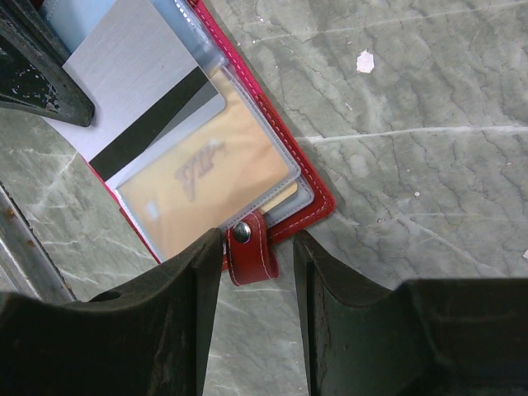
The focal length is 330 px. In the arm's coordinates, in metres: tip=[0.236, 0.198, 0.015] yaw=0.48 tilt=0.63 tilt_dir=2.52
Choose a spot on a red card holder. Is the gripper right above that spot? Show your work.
Red card holder: pixel (250, 260)
Spot straight below the gripper: (263, 232)
Gap right in the picture ≈ -0.002 m
Gap up in the picture ≈ -0.009 m
Picture right, in the arm's axes = (cos(yaw), sin(yaw)) = (cos(0.48), sin(0.48)) = (0.887, 0.462)
Picture up, in the arm's axes = (-sin(yaw), cos(yaw)) = (-0.462, 0.887)
Move = gap right * picture right + gap up * picture up = -0.002 * (0.887, 0.462) + (-0.009) * (-0.462, 0.887) = (0.002, -0.009) m
Target = tip + move = (0.236, 0.198) + (0.002, -0.009) = (0.238, 0.189) m
Length of the move = sqrt(0.002^2 + (-0.009)^2) = 0.009 m
Lined up (within 0.02 m)? 0.009 < 0.02, so yes
